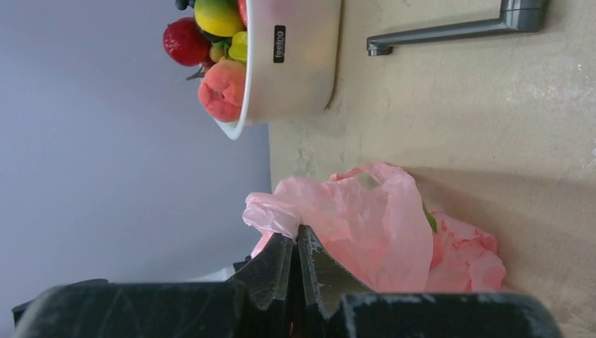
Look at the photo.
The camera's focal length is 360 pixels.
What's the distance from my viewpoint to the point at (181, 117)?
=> ~81.7cm
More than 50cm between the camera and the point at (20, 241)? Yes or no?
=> yes
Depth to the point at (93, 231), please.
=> ~78.7cm
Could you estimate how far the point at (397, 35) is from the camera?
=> ~36.0cm
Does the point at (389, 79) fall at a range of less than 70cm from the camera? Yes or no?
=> yes
